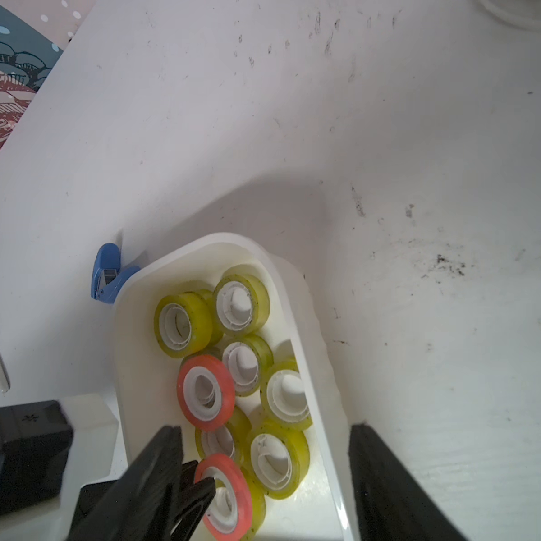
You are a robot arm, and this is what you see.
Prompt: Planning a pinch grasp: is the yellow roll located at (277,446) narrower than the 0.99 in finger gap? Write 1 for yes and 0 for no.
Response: 0

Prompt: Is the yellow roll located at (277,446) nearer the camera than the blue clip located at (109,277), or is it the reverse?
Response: The yellow roll is the nearer one.

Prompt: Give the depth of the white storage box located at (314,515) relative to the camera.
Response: That's 8.7 in.

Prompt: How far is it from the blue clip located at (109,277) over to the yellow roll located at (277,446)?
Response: The distance is about 9.3 in.

